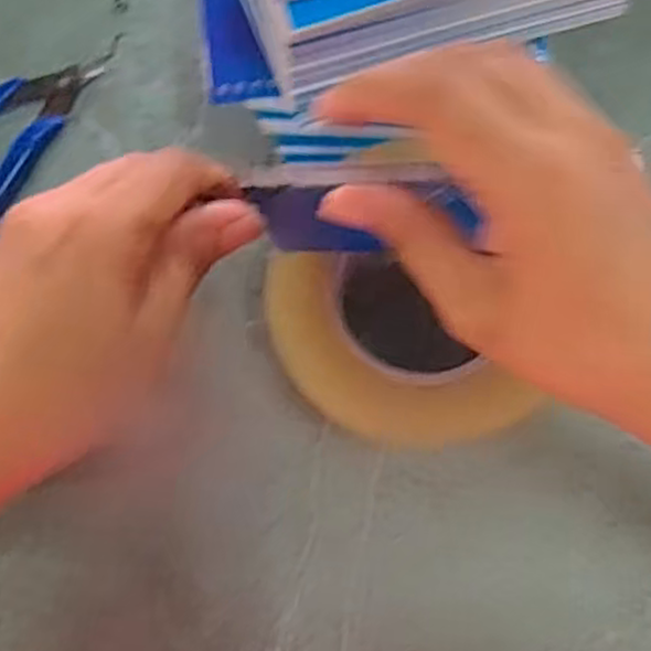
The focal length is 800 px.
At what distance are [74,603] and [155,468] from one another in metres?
0.065

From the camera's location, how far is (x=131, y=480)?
1.236 feet

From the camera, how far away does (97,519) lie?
0.377m

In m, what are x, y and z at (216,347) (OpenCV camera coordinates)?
(-0.050, 0.009, 0.383)

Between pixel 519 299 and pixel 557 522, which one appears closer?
pixel 519 299

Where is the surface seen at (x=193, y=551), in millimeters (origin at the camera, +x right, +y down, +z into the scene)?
(-57, 98, 370)

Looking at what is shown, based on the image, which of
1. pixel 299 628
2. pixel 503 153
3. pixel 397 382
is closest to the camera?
pixel 503 153

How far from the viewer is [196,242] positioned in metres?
0.249

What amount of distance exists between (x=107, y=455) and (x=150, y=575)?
5.6 centimetres

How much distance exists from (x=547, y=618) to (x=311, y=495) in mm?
115

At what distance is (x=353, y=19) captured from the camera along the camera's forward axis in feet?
0.824

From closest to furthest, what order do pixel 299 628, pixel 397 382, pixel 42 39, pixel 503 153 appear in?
1. pixel 503 153
2. pixel 397 382
3. pixel 299 628
4. pixel 42 39

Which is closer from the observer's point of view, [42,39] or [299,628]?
[299,628]

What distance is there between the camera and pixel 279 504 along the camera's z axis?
37.0cm

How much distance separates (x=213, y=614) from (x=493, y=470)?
136mm

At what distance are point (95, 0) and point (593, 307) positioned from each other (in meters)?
0.349

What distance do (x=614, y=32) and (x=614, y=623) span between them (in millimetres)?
287

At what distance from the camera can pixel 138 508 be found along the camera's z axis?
1.231 ft

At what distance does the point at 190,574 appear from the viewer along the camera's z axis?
14.51 inches

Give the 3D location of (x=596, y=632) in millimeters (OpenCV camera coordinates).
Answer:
(117, 131, 348)

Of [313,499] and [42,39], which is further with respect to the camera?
[42,39]

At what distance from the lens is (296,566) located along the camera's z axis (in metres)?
0.364

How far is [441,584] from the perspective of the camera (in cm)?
35.8
